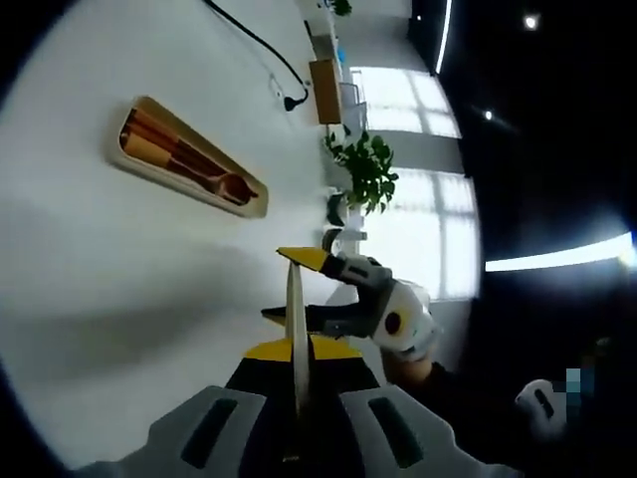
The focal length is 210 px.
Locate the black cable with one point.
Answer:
[266, 47]

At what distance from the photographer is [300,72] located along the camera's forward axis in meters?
0.506

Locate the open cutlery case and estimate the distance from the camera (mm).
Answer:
[189,170], 164 mm

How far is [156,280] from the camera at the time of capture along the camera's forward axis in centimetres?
13.9

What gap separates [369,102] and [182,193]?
323.7 cm

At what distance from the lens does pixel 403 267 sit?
222.1 cm

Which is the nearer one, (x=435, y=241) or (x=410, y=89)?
(x=435, y=241)

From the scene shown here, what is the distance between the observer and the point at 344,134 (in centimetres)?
86.7

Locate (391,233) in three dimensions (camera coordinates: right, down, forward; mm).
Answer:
(902, -100, 2289)

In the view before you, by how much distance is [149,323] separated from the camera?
0.411 ft

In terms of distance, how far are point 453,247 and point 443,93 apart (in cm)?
255.4

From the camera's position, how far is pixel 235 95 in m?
0.227

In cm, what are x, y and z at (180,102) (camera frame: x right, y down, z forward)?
(-12.8, -13.6, 14.1)

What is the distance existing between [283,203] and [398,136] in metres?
2.619

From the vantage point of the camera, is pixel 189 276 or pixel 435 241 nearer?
pixel 189 276

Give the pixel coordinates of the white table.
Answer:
(119, 278)

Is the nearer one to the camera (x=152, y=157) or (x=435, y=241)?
(x=152, y=157)

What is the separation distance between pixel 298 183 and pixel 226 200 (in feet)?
1.085

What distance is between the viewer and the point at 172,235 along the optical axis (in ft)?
0.519

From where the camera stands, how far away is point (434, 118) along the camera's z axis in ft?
7.533
